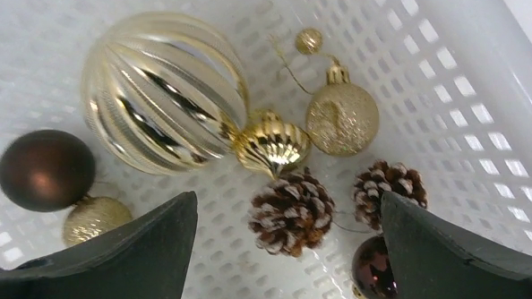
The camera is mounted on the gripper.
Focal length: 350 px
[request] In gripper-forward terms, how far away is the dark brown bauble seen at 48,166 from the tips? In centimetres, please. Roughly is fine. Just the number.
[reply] 3
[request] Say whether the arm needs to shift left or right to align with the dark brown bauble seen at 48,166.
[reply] left
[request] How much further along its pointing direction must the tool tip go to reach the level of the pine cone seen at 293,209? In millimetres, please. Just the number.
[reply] 8
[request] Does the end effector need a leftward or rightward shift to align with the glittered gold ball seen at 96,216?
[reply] left
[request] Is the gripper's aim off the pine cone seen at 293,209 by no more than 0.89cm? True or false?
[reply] false
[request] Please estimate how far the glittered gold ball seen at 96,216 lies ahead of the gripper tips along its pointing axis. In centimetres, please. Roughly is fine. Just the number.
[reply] 2
